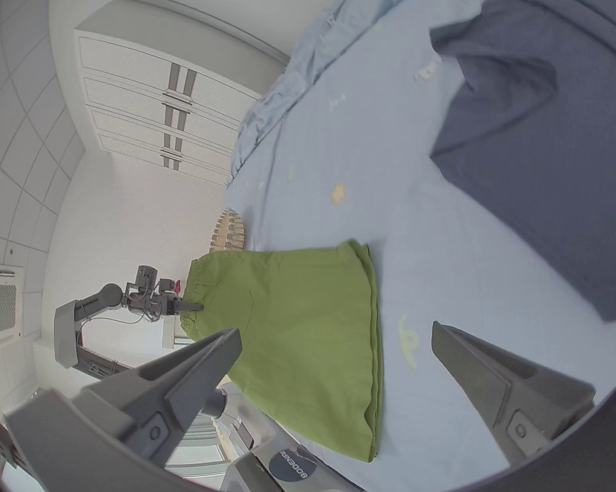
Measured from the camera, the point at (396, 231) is 21.8 cm away.
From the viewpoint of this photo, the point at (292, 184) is 47.6 cm away.
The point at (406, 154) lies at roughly 22.1 cm from the camera.
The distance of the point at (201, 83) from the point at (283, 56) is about 69.1 cm.
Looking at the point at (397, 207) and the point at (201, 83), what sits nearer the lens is the point at (397, 207).
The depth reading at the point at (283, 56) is 125.4 cm.
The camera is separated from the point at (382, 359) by 20.1 cm.
